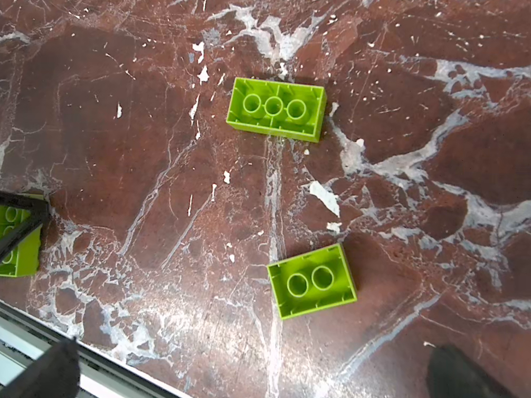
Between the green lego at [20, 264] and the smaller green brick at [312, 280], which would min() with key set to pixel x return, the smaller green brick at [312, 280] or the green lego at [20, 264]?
the green lego

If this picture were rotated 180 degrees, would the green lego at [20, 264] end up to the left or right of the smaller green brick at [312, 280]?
right

